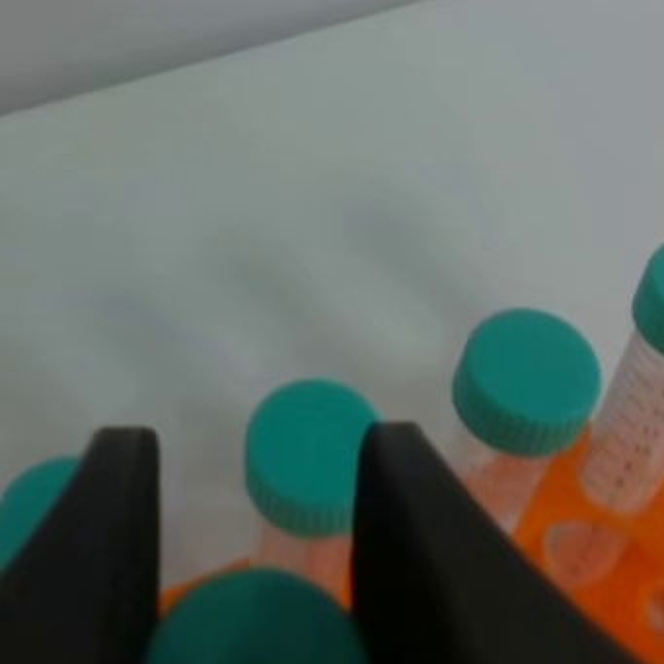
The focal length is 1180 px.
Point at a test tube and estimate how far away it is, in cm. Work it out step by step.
Position in the image: (256, 631)
Edge pixels: (158, 625), (353, 625)
Size in pixels = 353 - 158 = 195 px
True size: about 1.7 cm
Depth = focal length * true size / size in pixels = 1180 * 1.7 / 195 = 10.3 cm
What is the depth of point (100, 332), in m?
0.315
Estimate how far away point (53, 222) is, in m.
0.340
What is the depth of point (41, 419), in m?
0.298
